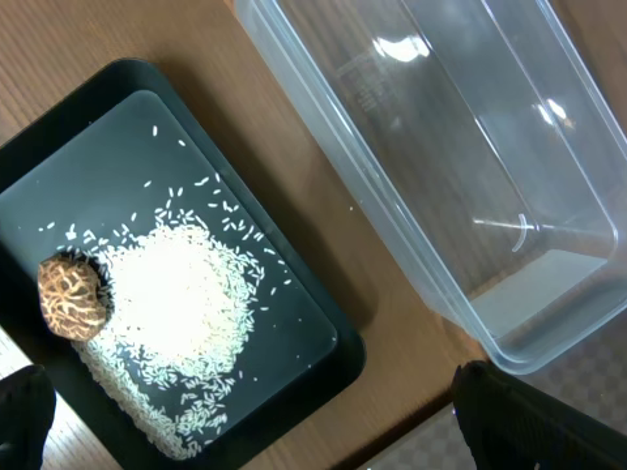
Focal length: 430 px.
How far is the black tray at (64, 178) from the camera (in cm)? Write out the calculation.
Physical span ≈ 28.5 cm
Edge pixels: (25, 130), (266, 445)
Span in the image = √((266 - 25)² + (445 - 130)²) = 397 px
Depth = focal length · physical span / span in the image = 430 · 28.5 / 397 = 30.9 cm
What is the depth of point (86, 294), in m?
0.299
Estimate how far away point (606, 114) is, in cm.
23.9
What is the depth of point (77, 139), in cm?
31.1
